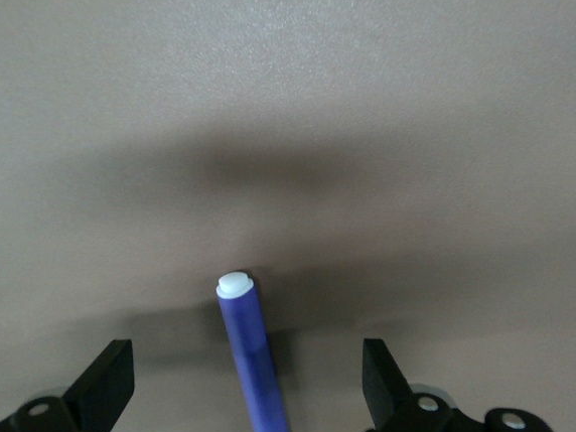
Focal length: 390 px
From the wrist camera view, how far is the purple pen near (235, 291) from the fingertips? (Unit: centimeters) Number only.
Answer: 3.1
